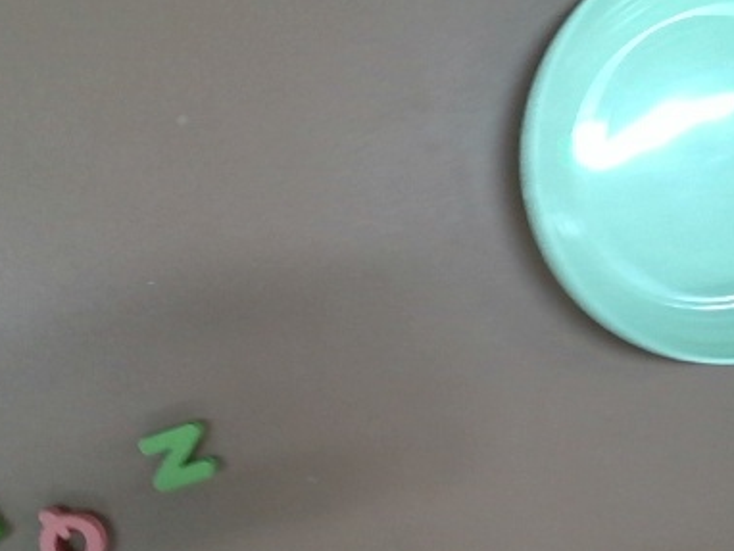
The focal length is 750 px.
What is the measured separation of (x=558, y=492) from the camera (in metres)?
0.377

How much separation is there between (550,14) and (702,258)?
139 millimetres

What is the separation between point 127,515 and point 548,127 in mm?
288

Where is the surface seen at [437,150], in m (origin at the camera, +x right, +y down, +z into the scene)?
(0.034, -0.060, 0.368)

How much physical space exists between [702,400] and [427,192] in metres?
0.176

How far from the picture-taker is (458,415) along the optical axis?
375 mm

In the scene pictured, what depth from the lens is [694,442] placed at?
37.4 centimetres

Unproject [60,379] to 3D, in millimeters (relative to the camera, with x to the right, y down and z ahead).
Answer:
(-156, 53, 378)

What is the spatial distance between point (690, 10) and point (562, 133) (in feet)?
0.271

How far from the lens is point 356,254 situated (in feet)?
1.219

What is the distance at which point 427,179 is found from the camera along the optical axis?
0.369 m

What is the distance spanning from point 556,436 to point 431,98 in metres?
0.181

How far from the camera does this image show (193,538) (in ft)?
1.252

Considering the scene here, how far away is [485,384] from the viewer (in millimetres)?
374

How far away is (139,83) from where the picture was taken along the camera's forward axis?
36.8 centimetres

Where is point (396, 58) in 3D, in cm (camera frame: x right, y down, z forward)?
(1.4, -10.4, 36.6)

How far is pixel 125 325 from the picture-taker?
1.232 ft

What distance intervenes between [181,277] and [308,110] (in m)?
0.103
